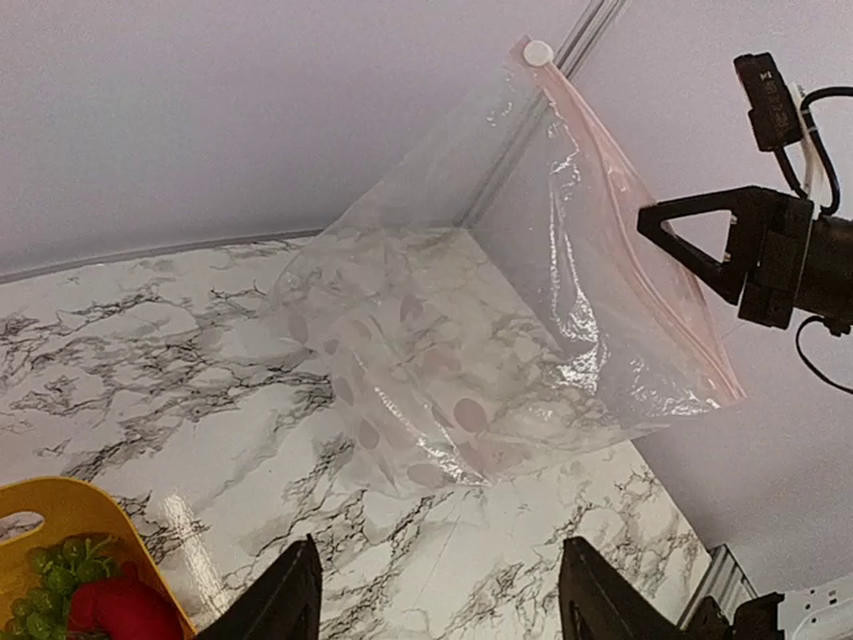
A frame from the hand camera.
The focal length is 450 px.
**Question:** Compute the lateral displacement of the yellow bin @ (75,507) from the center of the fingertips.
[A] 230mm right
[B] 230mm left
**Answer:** B

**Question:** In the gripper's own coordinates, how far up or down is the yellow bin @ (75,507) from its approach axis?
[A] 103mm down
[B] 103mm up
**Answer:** A

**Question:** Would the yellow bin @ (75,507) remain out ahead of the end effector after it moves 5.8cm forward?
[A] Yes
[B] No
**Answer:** A

